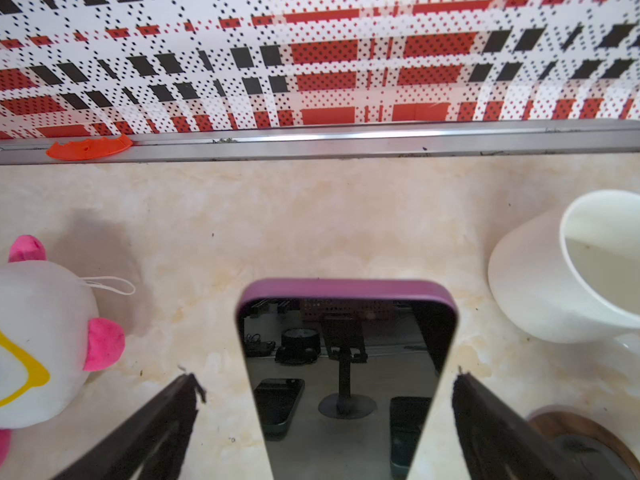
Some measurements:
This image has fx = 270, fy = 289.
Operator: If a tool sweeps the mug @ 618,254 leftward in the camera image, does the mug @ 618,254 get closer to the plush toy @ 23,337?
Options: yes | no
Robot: yes
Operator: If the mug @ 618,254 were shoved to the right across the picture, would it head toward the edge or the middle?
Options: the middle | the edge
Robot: the edge
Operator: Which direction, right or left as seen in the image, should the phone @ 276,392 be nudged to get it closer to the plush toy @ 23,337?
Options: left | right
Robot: left
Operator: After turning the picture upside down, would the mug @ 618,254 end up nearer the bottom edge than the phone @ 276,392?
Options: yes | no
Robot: yes
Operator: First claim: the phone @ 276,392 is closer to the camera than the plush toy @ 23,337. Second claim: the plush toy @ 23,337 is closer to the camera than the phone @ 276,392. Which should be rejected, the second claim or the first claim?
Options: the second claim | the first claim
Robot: the second claim
